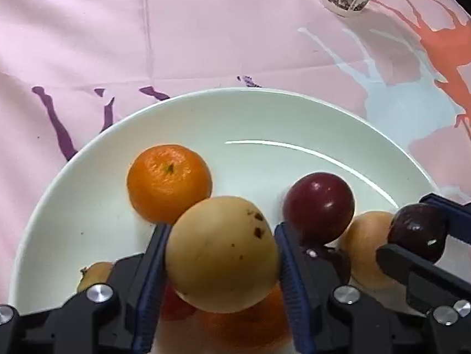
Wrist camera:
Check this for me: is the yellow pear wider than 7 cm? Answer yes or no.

no

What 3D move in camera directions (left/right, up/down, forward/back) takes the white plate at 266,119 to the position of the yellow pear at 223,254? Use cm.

2.8 cm left; 4.6 cm down; 11.9 cm back

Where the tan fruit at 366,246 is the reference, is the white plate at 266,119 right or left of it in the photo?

left

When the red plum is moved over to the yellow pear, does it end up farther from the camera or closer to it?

closer

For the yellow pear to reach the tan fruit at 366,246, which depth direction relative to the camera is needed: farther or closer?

farther

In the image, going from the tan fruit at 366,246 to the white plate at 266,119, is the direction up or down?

up

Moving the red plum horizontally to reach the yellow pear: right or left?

left

